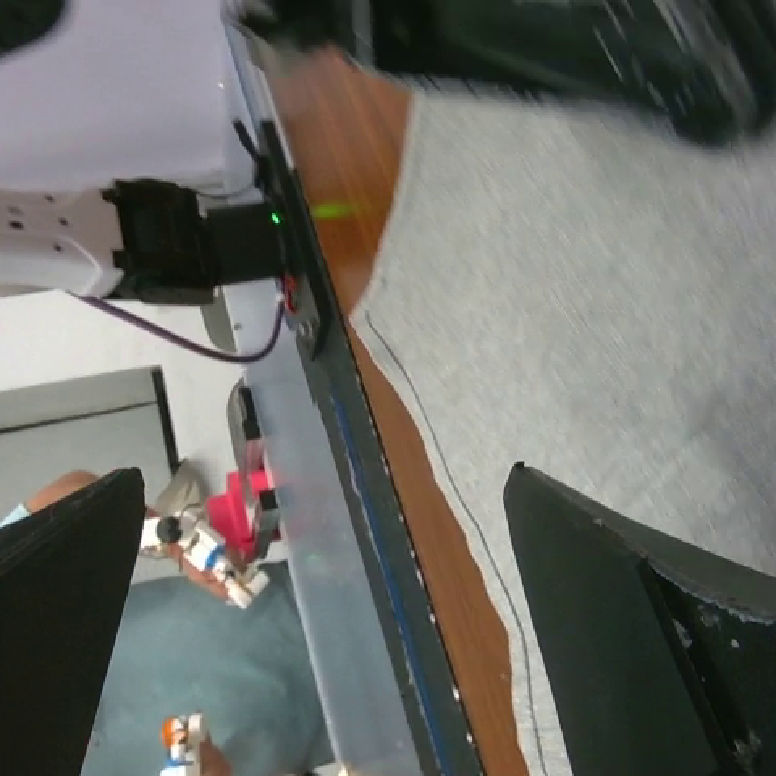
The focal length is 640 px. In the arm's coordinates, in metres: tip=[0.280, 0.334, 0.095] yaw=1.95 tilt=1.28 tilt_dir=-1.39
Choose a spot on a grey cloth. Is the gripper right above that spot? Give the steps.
Grey cloth: at (598, 303)
Spot straight below the gripper: (639, 403)
Error right in the picture ≈ -0.025 m
Error up in the picture ≈ 0.015 m
Picture right, in the arm's axes = (cos(yaw), sin(yaw)) = (cos(1.95), sin(1.95)) = (-0.370, 0.929)
Picture up, in the arm's axes = (-sin(yaw), cos(yaw)) = (-0.929, -0.370)
Move = error right × picture right + error up × picture up = -0.025 × (-0.370, 0.929) + 0.015 × (-0.929, -0.370) = (-0.005, -0.029) m
Goal = tip + move = (0.280, 0.334) + (-0.005, -0.029) = (0.275, 0.305) m
Length of the move = √((-0.005)² + (-0.029)²) = 0.029 m
Lined up (within 0.02 m)? 0.029 ≥ 0.02, so no
